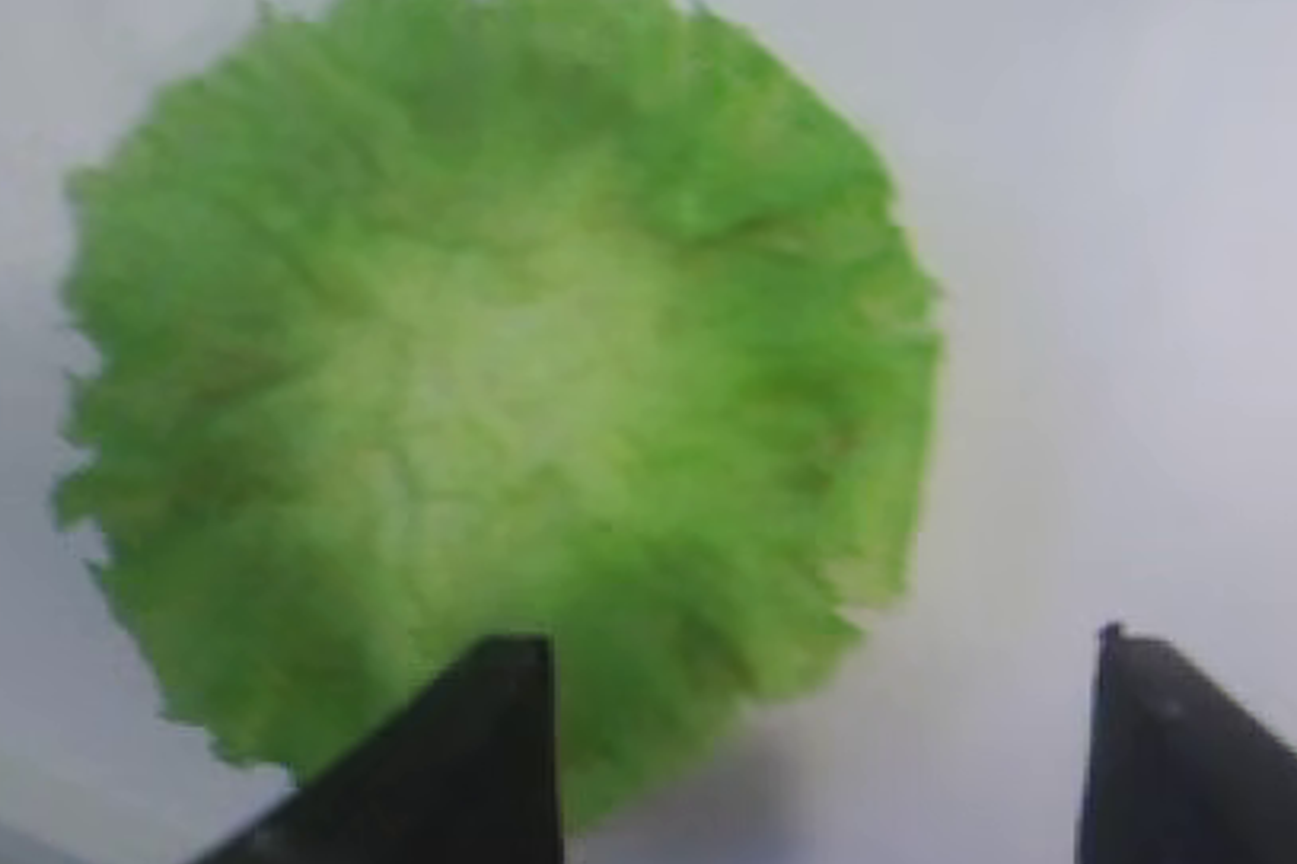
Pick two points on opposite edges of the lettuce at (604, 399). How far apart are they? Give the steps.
True span ≈ 11.3 cm
Opposite edges: (92, 371), (932, 418)
Apparent span = √((932 − 92)² + (418 − 371)²) = 841 px
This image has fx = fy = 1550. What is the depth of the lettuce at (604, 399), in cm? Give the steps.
Depth = focal length × true span ÷ apparent span = 1550 × 11.3 ÷ 841 = 20.8 cm
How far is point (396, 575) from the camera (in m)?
0.21
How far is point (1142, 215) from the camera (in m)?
0.22
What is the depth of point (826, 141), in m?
0.20
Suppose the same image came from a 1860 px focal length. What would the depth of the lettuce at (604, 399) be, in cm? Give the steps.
Depth = focal length × true span ÷ apparent span = 1860 × 11.3 ÷ 841 = 25.0 cm
